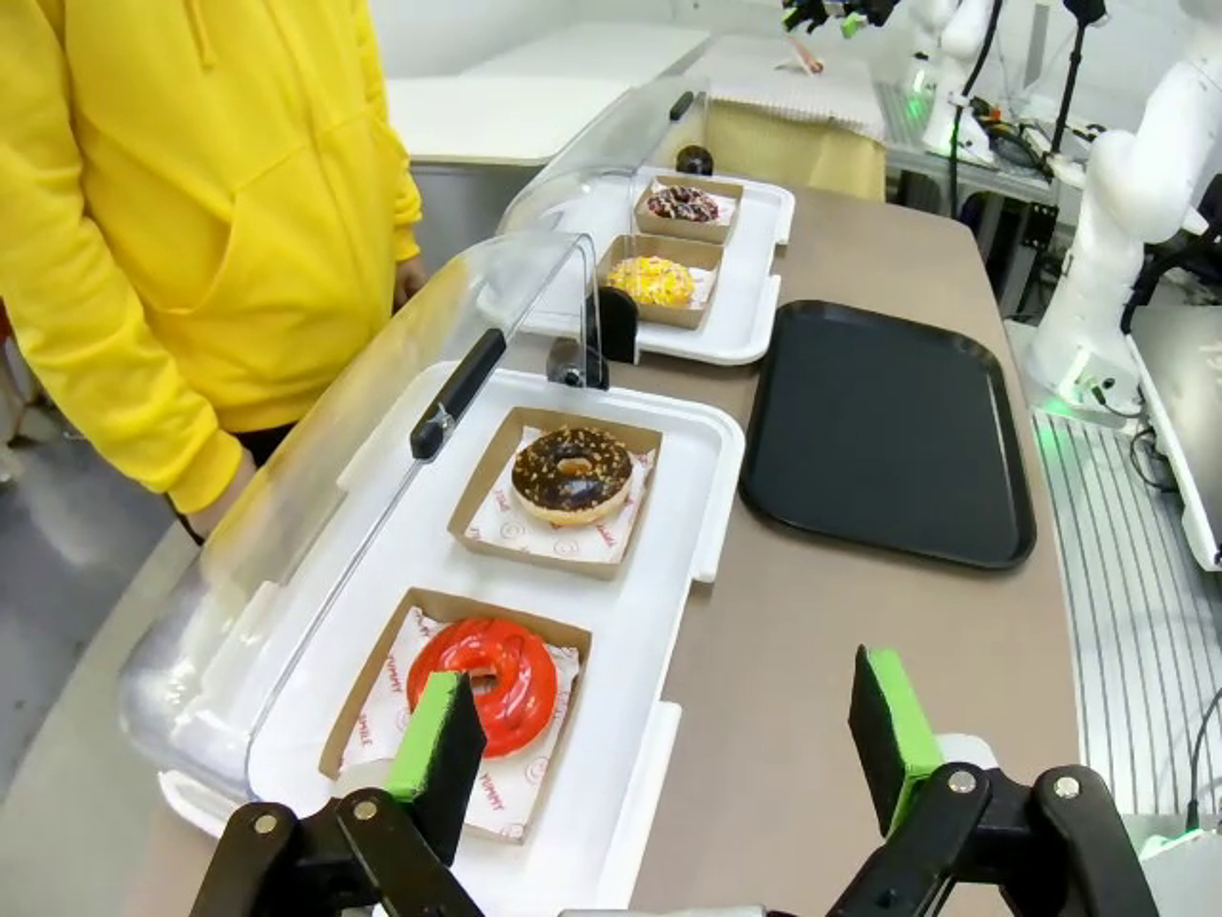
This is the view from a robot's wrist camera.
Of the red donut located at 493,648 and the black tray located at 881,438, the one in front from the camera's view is the red donut.
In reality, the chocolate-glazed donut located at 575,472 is 89 mm wide.
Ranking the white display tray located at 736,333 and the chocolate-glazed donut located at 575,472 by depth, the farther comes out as the white display tray.
